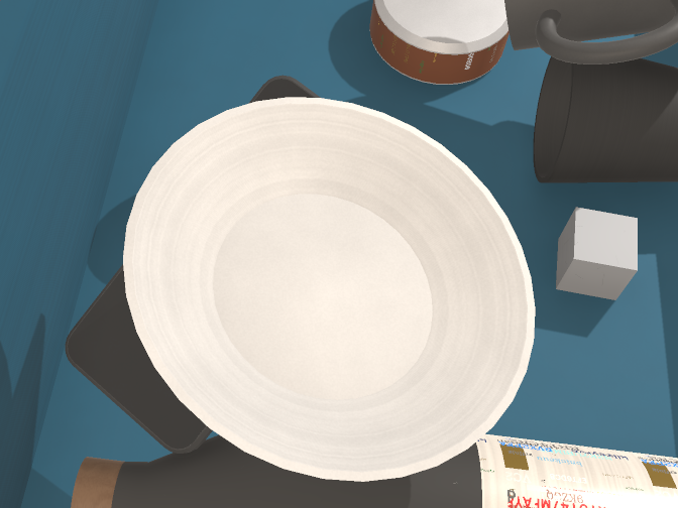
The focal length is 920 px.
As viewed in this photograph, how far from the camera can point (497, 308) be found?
337 millimetres

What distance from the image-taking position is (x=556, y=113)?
1.766 feet

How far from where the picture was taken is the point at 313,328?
1.066 feet

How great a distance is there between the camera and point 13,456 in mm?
391

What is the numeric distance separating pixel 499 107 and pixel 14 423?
33.0 cm

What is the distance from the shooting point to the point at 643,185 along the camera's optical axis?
532 mm

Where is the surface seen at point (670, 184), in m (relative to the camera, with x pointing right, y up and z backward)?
(0.191, 0.040, -0.534)

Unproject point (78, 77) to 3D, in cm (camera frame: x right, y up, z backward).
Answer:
(-12.1, 8.2, -42.0)

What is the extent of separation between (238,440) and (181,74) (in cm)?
32.2

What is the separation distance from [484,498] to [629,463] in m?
0.066

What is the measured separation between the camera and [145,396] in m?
0.365

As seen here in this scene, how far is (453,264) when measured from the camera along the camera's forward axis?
349 millimetres

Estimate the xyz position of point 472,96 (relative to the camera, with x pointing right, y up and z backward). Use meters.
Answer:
(0.081, 0.095, -0.557)

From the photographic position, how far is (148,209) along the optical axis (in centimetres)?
31.0

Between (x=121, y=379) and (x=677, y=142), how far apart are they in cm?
30.3

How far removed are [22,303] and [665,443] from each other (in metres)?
0.309

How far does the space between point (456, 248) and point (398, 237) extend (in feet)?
0.074

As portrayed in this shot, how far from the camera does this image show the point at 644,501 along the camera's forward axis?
0.347 m
